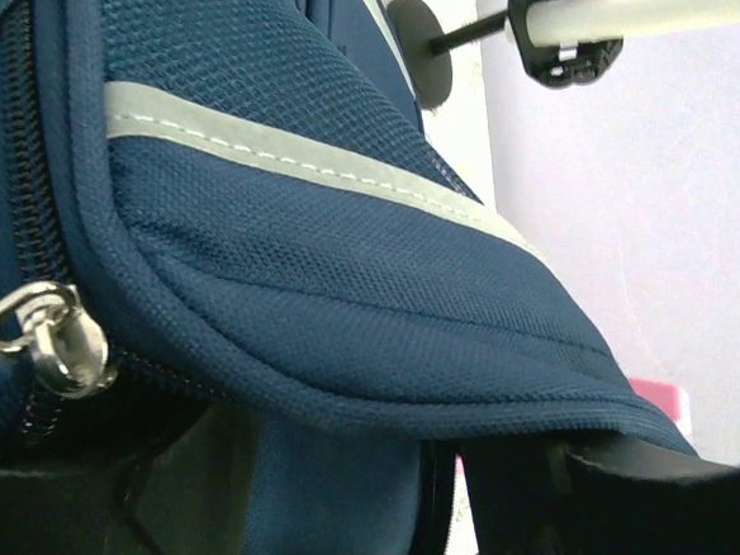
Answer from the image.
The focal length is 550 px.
[INFO] depth to the spot at (606,237): 624 mm
[INFO] depth of the spot at (113,293): 74 mm
[INFO] the spot at (586,13) distance from viewpoint: 390 mm
[INFO] camera-nearest of the spot at (466,238) and the spot at (360,371): the spot at (360,371)
[INFO] estimated depth of the spot at (274,202): 89 mm
